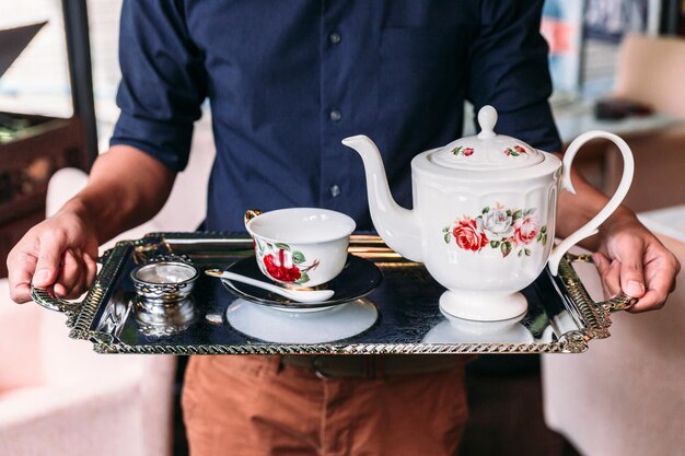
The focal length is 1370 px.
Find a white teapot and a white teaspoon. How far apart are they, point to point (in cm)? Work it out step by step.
White teapot: pixel (483, 215), depth ≈ 116.2 cm
White teaspoon: pixel (275, 288), depth ≈ 122.3 cm
Gap across the image ≈ 19.0 cm
Depth gap = 122.3 − 116.2 = 6.1 cm
Straight-line distance = √(gap across the image² + depth gap²) = √(19.0² + 6.1²) = 20.0 cm
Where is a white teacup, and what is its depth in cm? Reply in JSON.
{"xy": [300, 244], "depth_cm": 119.6}
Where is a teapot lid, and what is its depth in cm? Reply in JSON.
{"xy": [486, 149], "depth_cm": 118.2}
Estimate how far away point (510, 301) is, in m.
1.231
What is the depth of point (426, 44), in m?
1.461
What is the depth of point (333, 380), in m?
1.458
